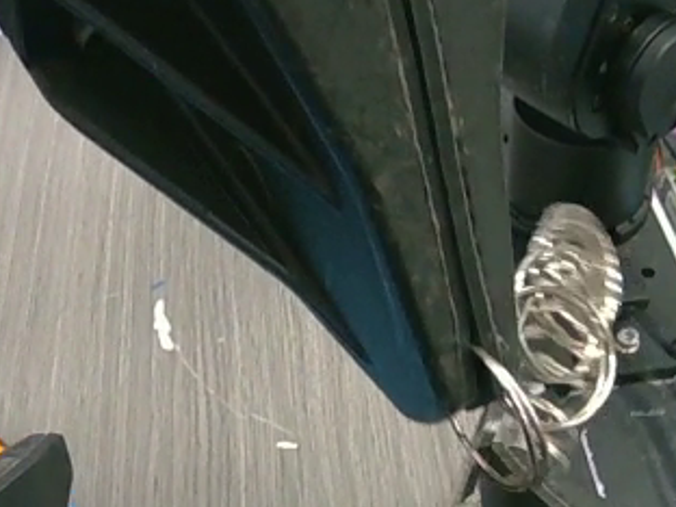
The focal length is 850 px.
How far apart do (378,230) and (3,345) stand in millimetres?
345

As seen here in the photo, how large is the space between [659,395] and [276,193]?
0.277 m

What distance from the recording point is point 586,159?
359 mm

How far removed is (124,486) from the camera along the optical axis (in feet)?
1.110

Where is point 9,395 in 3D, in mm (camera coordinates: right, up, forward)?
(-151, -65, 376)

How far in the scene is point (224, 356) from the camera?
1.251 feet

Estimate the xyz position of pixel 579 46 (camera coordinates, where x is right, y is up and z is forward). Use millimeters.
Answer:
(80, 68, 300)

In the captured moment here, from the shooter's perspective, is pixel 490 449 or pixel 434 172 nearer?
pixel 434 172

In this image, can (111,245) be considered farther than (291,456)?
Yes

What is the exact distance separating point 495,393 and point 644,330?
269mm

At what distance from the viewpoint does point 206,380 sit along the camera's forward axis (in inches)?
14.66

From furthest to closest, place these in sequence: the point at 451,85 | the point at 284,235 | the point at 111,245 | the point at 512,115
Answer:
1. the point at 111,245
2. the point at 512,115
3. the point at 284,235
4. the point at 451,85

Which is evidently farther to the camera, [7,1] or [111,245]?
[111,245]

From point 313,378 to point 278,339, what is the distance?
1.09 inches

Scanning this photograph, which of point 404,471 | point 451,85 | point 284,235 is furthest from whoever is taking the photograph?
point 404,471

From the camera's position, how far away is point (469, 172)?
100 millimetres

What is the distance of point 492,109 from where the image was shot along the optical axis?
0.100 meters

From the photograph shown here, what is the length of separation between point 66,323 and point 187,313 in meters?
0.060

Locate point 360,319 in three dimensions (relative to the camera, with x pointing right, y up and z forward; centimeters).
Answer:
(0.3, -0.9, 11.4)

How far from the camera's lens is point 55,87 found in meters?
0.124

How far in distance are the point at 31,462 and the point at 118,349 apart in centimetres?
27.3

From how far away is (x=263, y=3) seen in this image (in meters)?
0.082

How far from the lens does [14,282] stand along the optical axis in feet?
1.398
